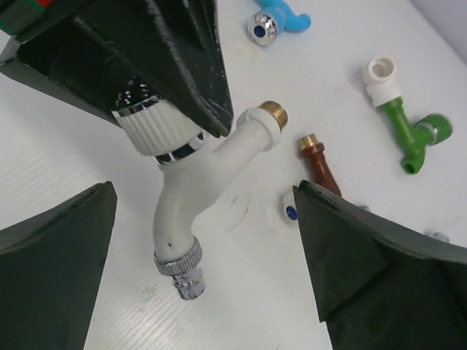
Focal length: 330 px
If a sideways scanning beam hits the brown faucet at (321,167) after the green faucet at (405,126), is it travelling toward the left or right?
Left.
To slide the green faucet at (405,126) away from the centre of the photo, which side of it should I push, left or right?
Left.
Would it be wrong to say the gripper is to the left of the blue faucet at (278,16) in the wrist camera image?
No.
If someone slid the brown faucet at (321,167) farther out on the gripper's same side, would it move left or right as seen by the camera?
Right.
